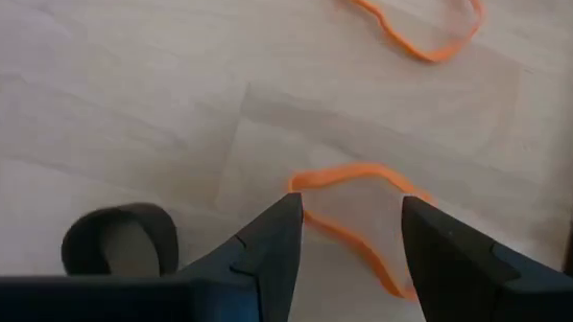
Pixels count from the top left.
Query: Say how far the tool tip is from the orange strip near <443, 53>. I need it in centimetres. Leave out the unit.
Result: 7.5
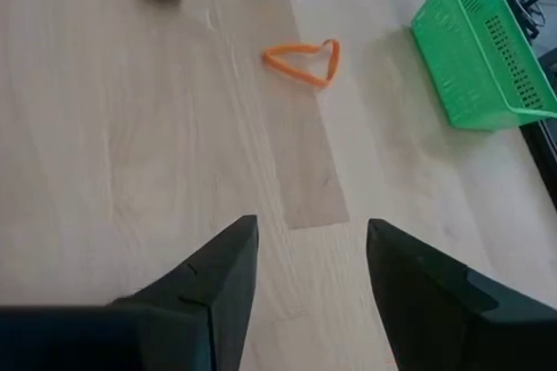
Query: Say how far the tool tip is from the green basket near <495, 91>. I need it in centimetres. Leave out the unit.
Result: 26.9
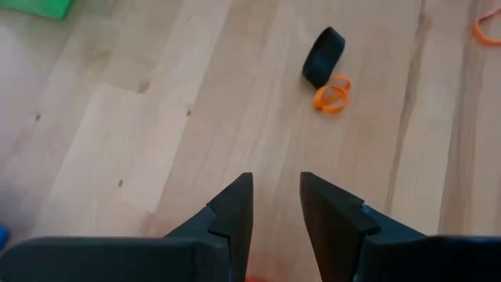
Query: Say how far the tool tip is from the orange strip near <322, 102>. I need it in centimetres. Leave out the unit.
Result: 14.0
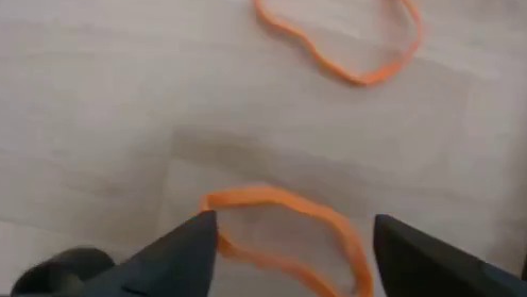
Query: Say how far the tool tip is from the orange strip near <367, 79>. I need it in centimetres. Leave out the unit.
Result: 6.2
